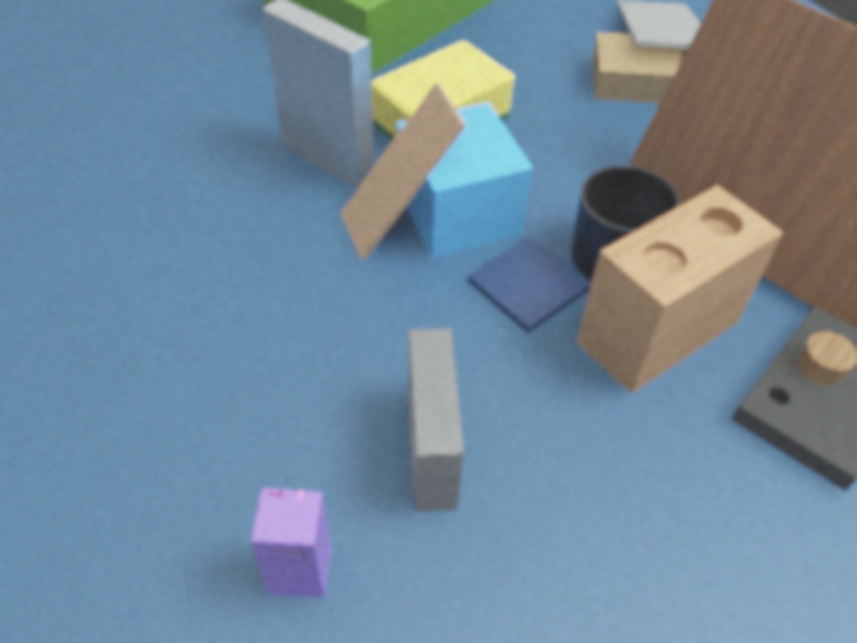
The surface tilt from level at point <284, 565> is 90°.
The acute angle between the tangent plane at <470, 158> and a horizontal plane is 0°.
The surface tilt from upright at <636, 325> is 0°.
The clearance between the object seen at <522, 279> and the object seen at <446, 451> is 0.062 meters.
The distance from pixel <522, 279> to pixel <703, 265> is 0.115 meters.
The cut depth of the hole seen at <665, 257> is 0.006 meters.
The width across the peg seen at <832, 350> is 0.025 meters.
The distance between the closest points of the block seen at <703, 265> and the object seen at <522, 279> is 0.022 meters.
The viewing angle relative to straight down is 39°.
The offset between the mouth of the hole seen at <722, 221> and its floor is 0.010 meters.
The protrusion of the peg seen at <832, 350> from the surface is 0.014 meters.
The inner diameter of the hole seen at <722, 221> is 0.022 meters.
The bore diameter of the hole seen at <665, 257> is 0.022 meters.
